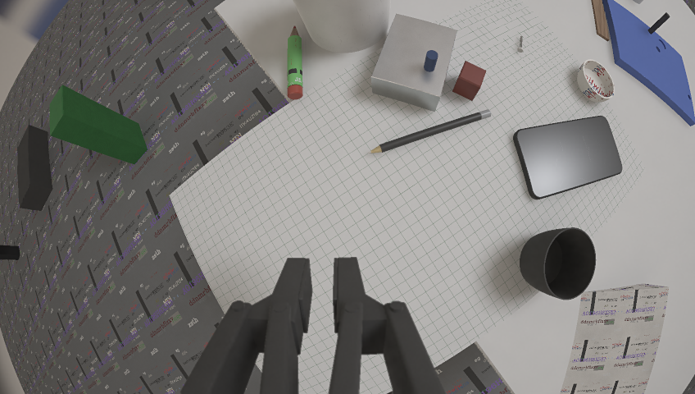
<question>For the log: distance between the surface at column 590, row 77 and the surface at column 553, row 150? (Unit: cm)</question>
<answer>Roughly 13.9 centimetres.</answer>
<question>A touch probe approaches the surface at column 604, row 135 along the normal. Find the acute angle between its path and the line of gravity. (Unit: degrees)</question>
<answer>Roughly 0 deg.</answer>
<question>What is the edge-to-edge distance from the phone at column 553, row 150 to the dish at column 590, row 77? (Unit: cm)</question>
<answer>Roughly 1.7 centimetres.</answer>
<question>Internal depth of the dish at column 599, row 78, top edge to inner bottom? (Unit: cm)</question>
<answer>Roughly 1.6 centimetres.</answer>
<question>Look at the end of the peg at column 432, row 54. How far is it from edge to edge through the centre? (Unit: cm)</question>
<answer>Roughly 1.1 centimetres.</answer>
